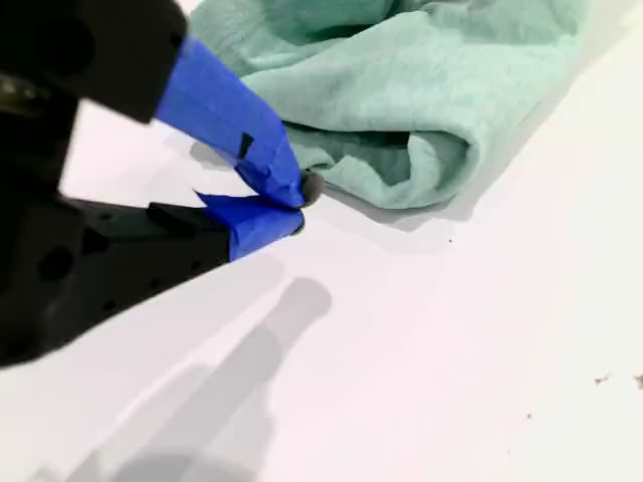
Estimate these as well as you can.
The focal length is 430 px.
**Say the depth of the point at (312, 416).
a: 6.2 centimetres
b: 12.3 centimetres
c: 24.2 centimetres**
b

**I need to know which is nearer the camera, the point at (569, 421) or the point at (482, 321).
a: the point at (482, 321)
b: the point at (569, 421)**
b

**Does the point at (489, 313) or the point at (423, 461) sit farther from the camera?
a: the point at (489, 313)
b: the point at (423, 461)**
a

